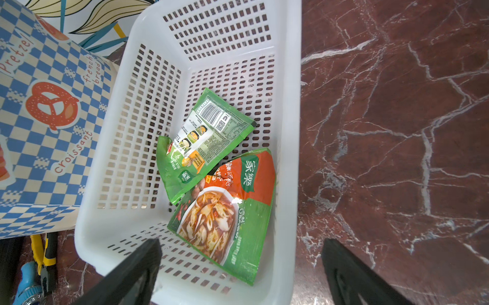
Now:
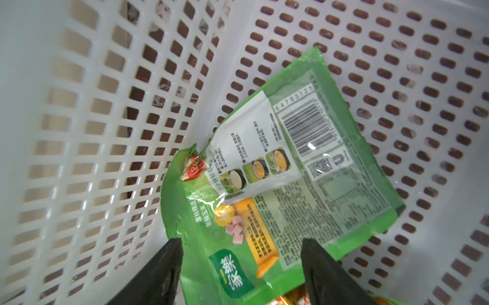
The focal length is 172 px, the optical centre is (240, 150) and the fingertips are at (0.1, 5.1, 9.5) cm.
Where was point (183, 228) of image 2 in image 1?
[168, 173]
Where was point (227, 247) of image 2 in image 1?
[184, 169]
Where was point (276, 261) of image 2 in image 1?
[204, 164]
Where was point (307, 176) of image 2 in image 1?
[216, 131]
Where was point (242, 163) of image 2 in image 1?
[186, 135]
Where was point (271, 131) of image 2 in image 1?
[197, 120]
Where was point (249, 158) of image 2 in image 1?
[189, 132]
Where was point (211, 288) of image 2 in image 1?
[177, 185]
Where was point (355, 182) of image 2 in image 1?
[235, 123]
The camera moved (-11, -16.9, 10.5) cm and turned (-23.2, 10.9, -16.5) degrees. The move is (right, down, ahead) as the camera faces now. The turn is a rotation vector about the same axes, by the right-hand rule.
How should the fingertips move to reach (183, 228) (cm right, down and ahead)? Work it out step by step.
Match in image 1: (168, 173)
Lens distortion: small
Corrected for the turn = (168, 173) rotated by (23.2, -10.9, 16.5) degrees = (127, 70)
Disparity in y = 70 - 228 = -158 px
Pixels from centre = 70 - 150 = -80 px
Depth = (focal length * move down - pixels from centre * move ahead) / disparity = (172 * (-16.9) - (-80) * 10.5) / (-158) = (-2906.8 - (-840)) / (-158) = -2066.8 / (-158) = 13.1 cm
Right of the camera ~ -4.3 cm
Down from the camera ~ 5.6 cm
From the fingertips = (right, down, depth) - fingertips = (-4.3, 5.6, 13.1) - (0.1, 5.1, 9.5) = (-4.4, 0.5, 3.6) cm
Is that point where the fingertips would close? no
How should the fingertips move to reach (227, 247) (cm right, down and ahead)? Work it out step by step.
Match in image 1: (184, 169)
Lens distortion: small
Corrected for the turn = (184, 169) rotated by (23.2, -10.9, 16.5) degrees = (147, 72)
Disparity in y = 72 - 247 = -175 px
Pixels from centre = 72 - 150 = -78 px
Depth = (focal length * move down - pixels from centre * move ahead) / disparity = (172 * (-16.9) - (-78) * 10.5) / (-175) = (-2906.8 - (-819)) / (-175) = -2087.8 / (-175) = 11.9 cm
Right of the camera ~ -0.9 cm
Down from the camera ~ 6.3 cm
From the fingertips = (right, down, depth) - fingertips = (-0.9, 6.3, 11.9) - (0.1, 5.1, 9.5) = (-1.0, 1.2, 2.4) cm
Is that point where the fingertips would close? no
